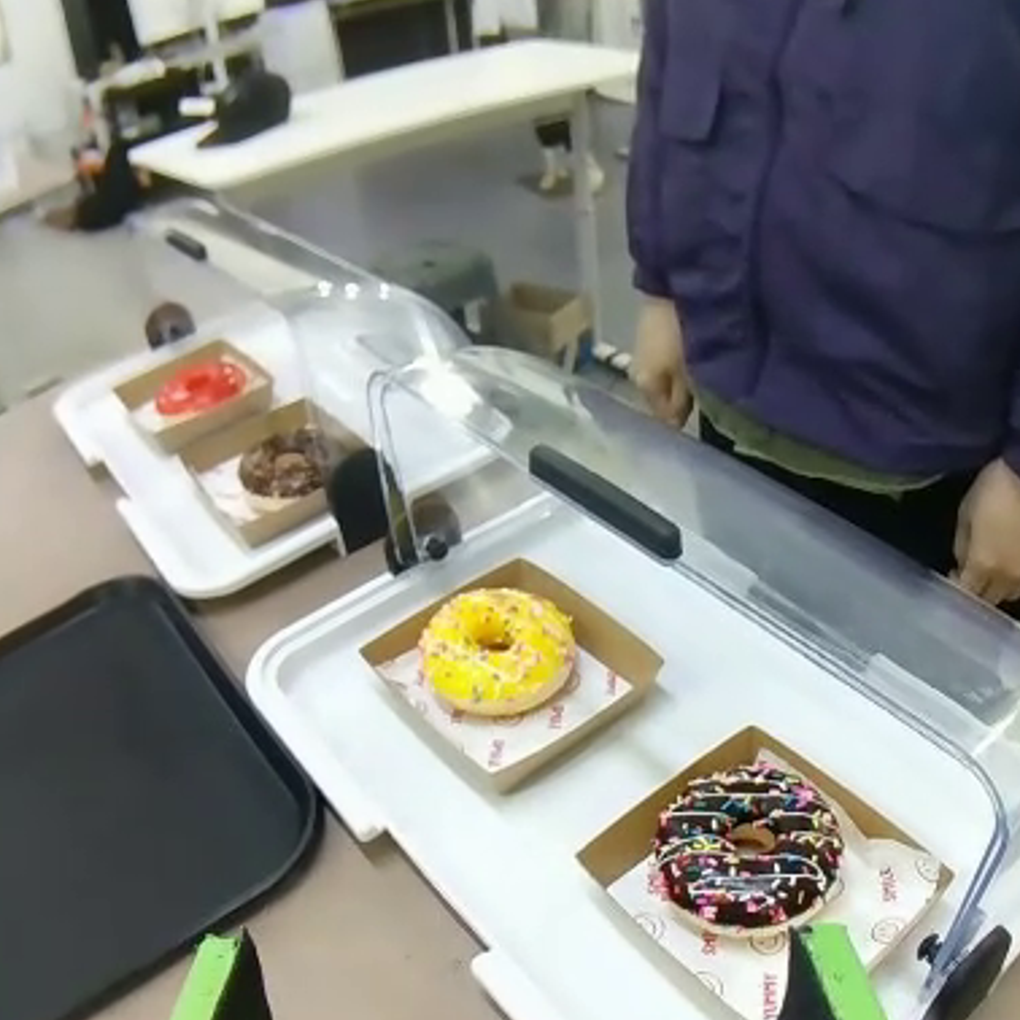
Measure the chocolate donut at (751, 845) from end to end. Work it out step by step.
True size ~ 9.1 cm
Edge pixels: (659, 870), (838, 830)
Apparent size = sqrt((838 - 659)**2 + (870 - 830)**2) = 183 px
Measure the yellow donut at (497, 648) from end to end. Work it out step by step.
True size ~ 9.1 cm
Edge pixels: (423, 661), (573, 642)
Apparent size = sqrt((573 - 423)**2 + (661 - 642)**2) = 151 px
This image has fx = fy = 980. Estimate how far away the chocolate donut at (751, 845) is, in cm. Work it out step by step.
Depth = focal length * true size / apparent size = 980 * 9.1 / 183 = 48.7 cm
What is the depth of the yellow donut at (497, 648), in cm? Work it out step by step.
Depth = focal length * true size / apparent size = 980 * 9.1 / 151 = 59.1 cm
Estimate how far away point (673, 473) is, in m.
0.442
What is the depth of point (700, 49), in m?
0.590
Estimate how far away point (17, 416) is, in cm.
96.6
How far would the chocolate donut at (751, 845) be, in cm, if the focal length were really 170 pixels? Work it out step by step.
Depth = focal length * true size / apparent size = 170 * 9.1 / 183 = 8.5 cm
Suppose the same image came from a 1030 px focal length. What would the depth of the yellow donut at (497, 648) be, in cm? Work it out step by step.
Depth = focal length * true size / apparent size = 1030 * 9.1 / 151 = 62.1 cm
